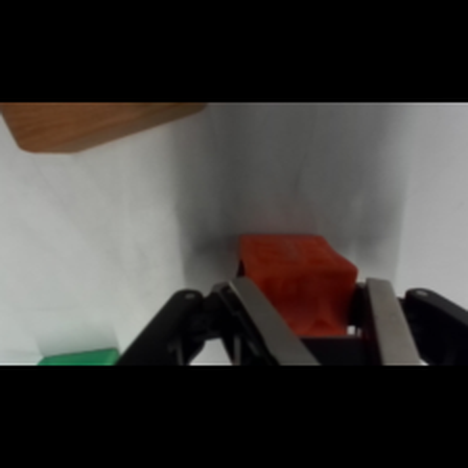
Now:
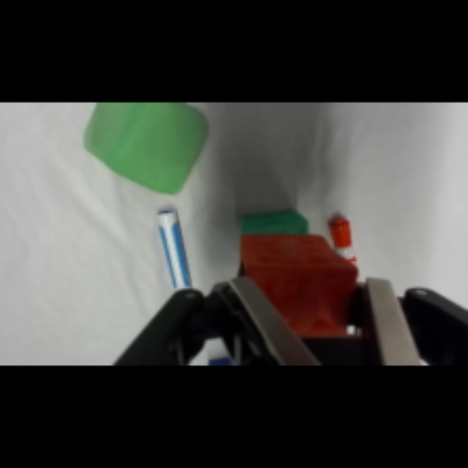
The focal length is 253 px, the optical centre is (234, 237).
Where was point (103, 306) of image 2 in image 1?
out of view
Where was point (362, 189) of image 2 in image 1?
hidden
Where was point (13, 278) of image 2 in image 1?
out of view
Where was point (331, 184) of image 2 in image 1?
hidden
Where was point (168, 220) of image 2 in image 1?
out of view
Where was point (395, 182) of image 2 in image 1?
hidden
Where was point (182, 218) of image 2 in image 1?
out of view
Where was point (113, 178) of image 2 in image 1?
out of view
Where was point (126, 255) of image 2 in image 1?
out of view
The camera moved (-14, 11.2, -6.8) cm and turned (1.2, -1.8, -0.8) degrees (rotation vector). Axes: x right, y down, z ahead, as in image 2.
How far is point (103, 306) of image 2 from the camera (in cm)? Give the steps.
Same point in image 1: out of view, so can't triangulate
Estimated depth ≈ 28.1 cm
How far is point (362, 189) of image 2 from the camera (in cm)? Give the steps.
Same point in image 1: hidden, so can't triangulate
Estimated depth ≈ 24.5 cm
